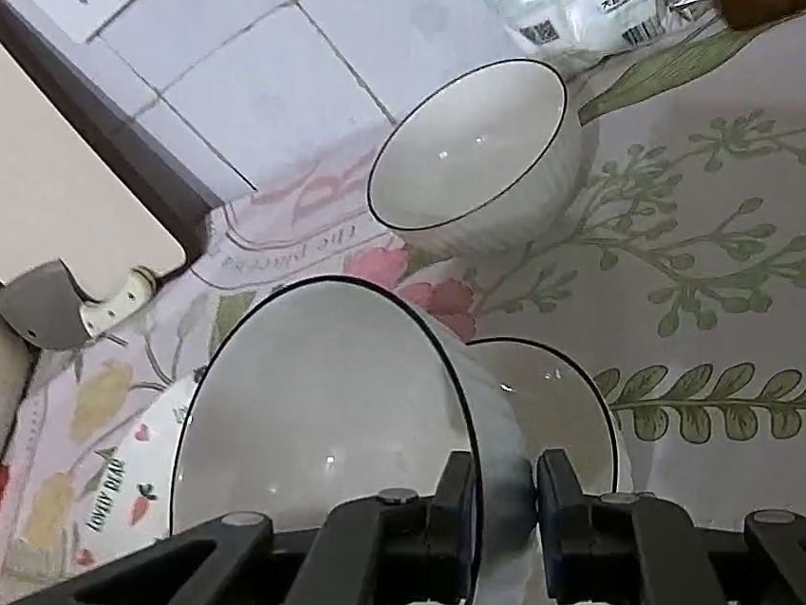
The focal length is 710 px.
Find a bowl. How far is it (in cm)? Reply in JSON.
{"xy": [476, 174], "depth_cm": 39.7}
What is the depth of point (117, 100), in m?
0.502
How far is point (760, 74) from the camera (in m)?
0.354
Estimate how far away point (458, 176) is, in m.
0.397
